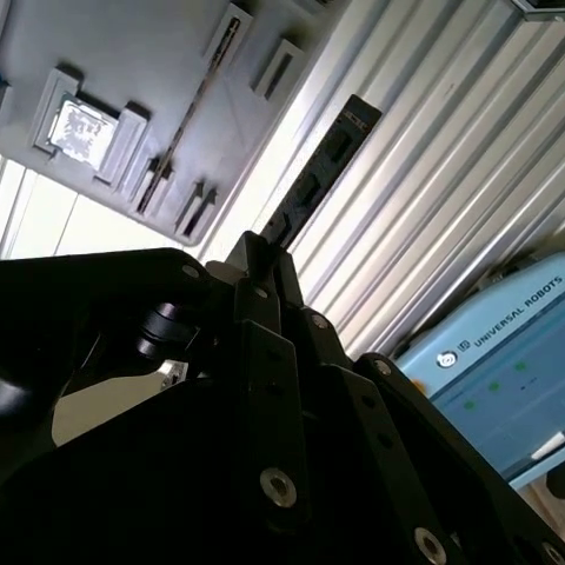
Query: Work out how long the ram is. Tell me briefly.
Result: 5 centimetres end to end.
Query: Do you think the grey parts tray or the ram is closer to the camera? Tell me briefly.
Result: The ram is closer.
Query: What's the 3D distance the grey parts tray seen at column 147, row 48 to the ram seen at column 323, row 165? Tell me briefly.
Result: Somewhere around 21 centimetres.
